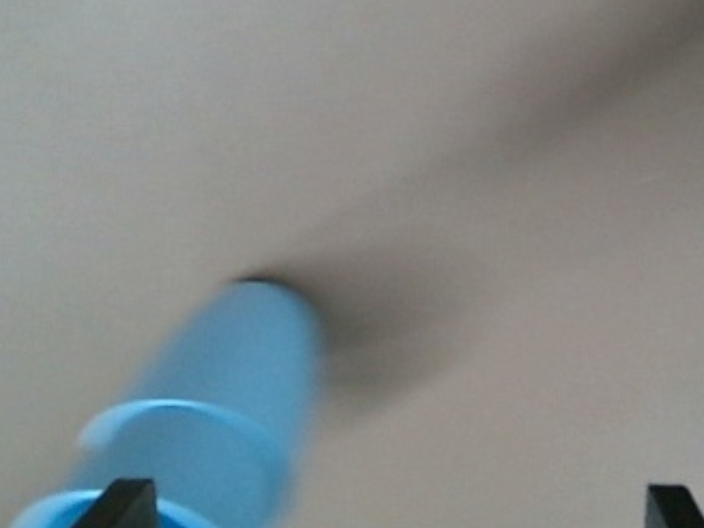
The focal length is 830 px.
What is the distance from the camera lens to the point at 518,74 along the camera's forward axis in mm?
335

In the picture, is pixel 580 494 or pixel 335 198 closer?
pixel 335 198

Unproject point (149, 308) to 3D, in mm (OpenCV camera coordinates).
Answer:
(-96, 20, 421)

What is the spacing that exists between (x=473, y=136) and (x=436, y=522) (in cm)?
22.4

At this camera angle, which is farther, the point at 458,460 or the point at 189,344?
the point at 458,460

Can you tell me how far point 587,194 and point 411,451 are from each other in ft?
0.553

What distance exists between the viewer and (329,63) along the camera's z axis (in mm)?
346

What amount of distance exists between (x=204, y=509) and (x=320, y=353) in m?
0.165

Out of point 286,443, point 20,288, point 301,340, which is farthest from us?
point 20,288

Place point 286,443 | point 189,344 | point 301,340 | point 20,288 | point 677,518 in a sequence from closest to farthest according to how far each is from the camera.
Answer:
point 677,518 < point 286,443 < point 189,344 < point 301,340 < point 20,288

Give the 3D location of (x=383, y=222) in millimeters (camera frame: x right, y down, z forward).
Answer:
(15, -19, 378)

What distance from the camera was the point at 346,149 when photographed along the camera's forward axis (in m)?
0.364

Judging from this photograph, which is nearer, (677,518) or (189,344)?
(677,518)

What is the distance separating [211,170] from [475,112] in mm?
121

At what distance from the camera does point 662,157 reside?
34.2 centimetres

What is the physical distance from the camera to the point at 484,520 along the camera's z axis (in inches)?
17.90

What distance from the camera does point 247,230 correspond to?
391 mm

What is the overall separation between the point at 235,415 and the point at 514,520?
0.220 metres

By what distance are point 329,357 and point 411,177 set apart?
106mm

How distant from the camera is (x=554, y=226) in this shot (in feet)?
1.198

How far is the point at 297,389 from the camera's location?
1.117 ft

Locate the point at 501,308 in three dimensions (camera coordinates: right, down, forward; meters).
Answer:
(0.071, 0.021, 0.390)

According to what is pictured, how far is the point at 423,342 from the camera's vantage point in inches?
15.96
